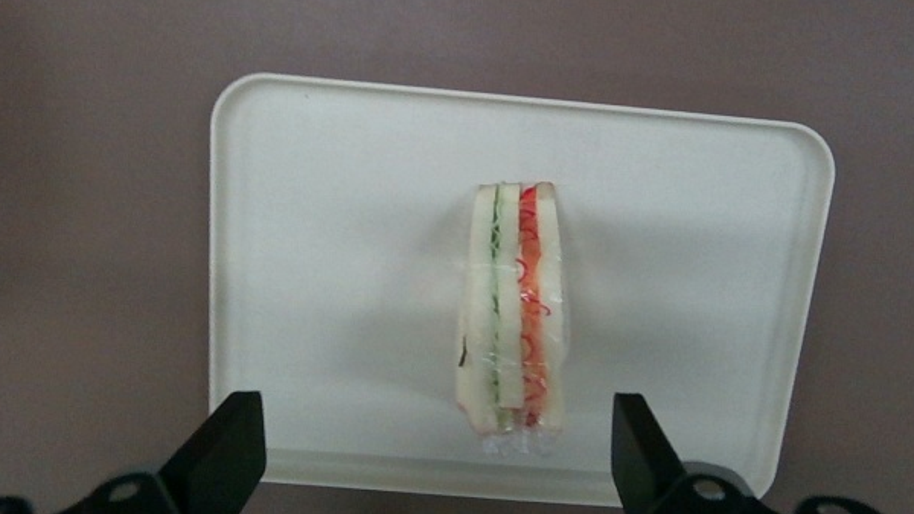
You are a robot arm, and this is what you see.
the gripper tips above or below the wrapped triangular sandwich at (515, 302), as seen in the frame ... below
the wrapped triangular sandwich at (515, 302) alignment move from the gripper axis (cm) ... right: 2.8 / down: 2.2
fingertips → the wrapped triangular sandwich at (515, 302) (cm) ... 15.4
